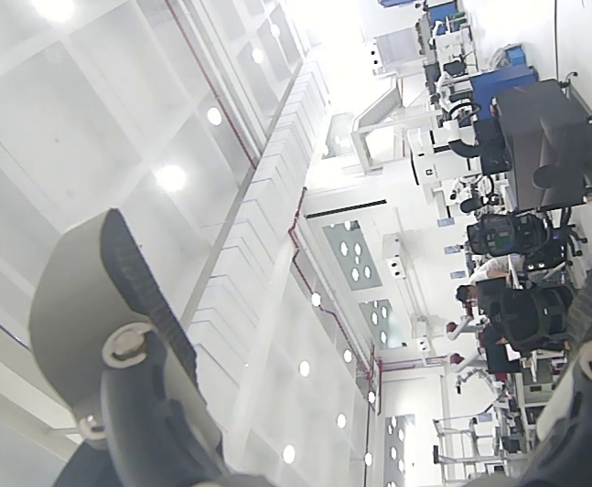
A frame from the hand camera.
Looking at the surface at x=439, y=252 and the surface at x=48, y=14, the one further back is the surface at x=439, y=252.
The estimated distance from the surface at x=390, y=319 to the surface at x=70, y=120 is 6.1m.
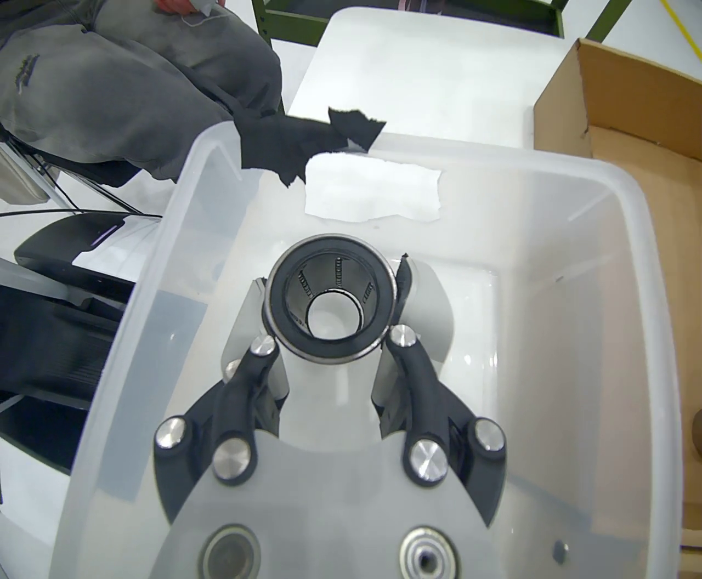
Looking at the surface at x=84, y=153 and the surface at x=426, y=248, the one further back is the surface at x=84, y=153.
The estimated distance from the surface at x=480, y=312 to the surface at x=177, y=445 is 0.2m.
